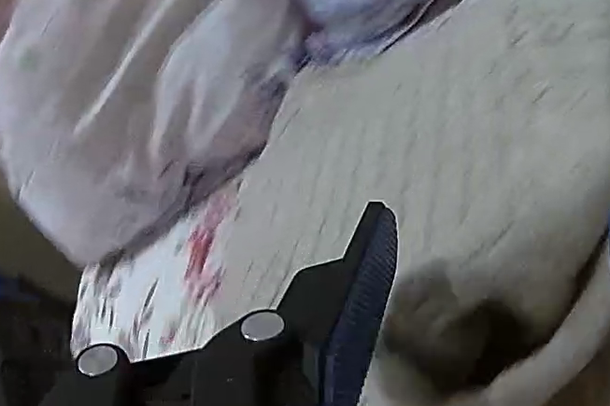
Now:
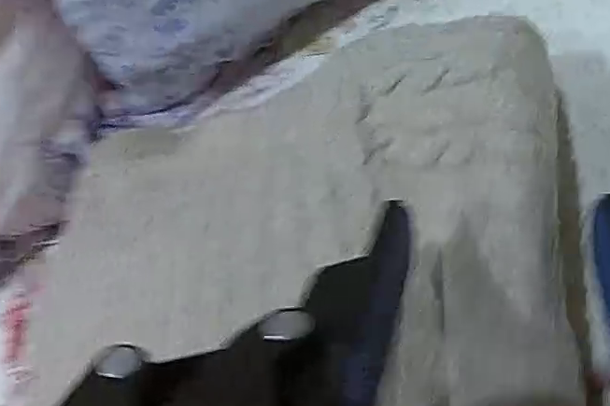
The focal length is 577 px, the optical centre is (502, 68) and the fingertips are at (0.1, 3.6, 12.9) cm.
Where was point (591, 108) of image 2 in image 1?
out of view
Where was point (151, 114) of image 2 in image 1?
[353, 46]
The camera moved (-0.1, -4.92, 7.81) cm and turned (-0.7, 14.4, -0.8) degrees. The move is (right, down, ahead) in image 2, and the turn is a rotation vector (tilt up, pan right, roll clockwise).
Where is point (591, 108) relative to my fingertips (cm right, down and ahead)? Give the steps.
Match in image 1: out of view, so can't triangulate
Depth by eye ≈ 18.8 cm
Right of the camera = (x - centre x) · depth / focal length = (591 - 502) · 18.8 / 577 = 2.9 cm
Down from the camera = (y - centre y) · depth / focal length = (108 - 68) · 18.8 / 577 = 1.3 cm
From the fingertips = (right, down, depth) - fingertips = (2.9, 1.3, 18.8) - (0.1, 3.6, 12.9) = (2.8, -2.3, 5.9) cm
Between the fingers? no
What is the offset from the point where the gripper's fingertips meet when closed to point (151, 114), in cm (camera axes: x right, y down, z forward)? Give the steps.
Match in image 1: (353, 46)
Lens distortion: too large to triangulate
Depth by eye ≈ 29.6 cm
Right of the camera ≈ -20.8 cm
Down from the camera ≈ 2.7 cm
From the fingertips = (right, down, depth) - fingertips = (-20.8, 2.7, 29.6) - (0.1, 3.6, 12.9) = (-20.9, -0.9, 16.7) cm
Between the fingers? no
